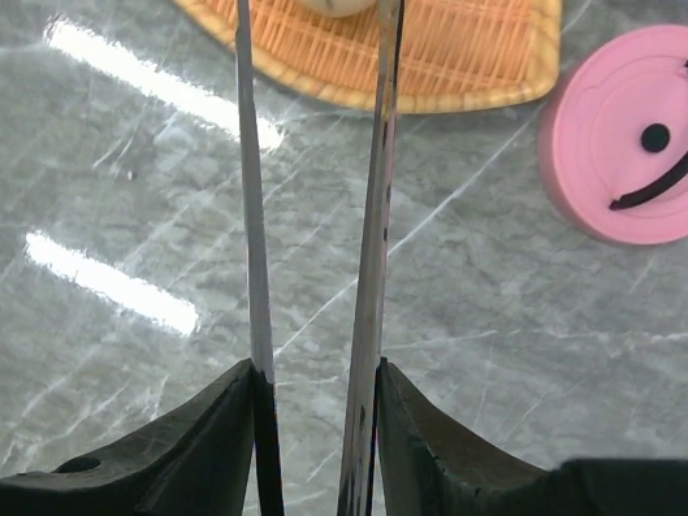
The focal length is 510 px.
What is the depth gap between the gripper fingertips and the pink lid, along the approach direction only, in cm? Reply in plain English. Close to 18.3cm.
From the wrist camera, does the pink lid show up left or right of the gripper? Reply in plain English. Looks like right.
Hey, is the orange woven tray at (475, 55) within 11cm of your fingertips right now? Nope
